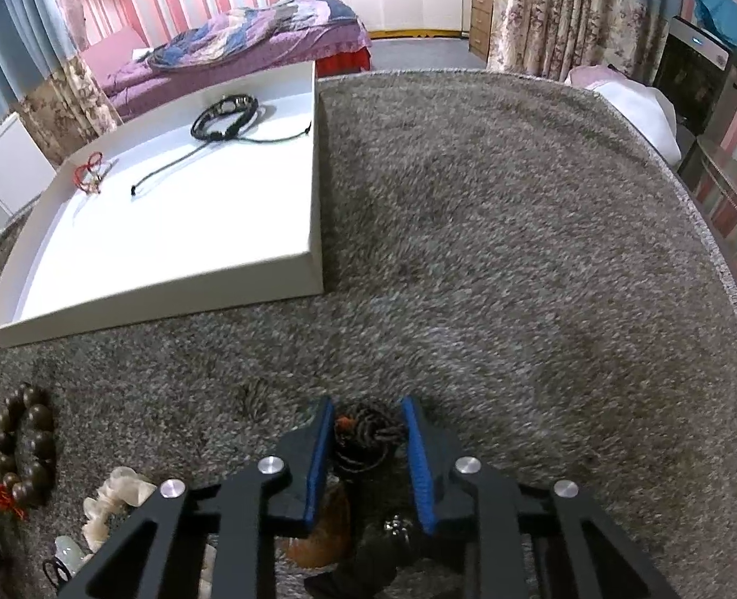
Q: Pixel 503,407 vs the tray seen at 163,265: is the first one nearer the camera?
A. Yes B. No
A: A
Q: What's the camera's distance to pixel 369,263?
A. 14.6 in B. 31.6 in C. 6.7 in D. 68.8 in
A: C
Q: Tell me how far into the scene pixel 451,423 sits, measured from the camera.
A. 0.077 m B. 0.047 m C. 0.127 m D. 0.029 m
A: C
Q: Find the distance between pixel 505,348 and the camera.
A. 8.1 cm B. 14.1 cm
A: B
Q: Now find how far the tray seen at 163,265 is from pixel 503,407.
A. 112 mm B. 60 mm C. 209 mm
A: C
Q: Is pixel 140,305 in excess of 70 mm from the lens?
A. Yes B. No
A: A
